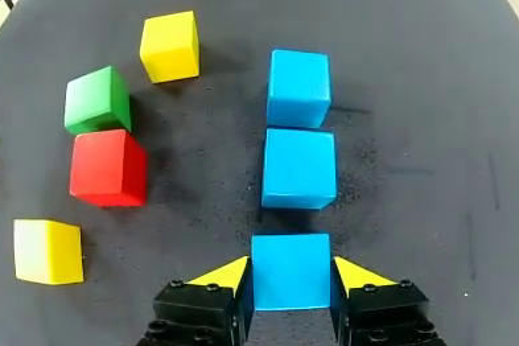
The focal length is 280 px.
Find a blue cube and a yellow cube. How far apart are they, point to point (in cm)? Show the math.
Blue cube: at (300, 75), depth ≈ 13.2 cm
Yellow cube: at (168, 40), depth ≈ 13.0 cm
Difference in the image plane ≈ 7.6 cm
Depth difference = 13.2 - 13.0 = 0.2 cm
Distance = √(difference in the image plane² + depth difference²) = √(7.6² + 0.2²) = 7.6 cm
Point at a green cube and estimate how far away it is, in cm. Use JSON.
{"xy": [98, 95], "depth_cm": 11.2}
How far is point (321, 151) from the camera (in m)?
0.120
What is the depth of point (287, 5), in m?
0.188
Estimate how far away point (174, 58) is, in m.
0.137
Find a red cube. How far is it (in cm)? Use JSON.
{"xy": [110, 161], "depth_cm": 10.2}
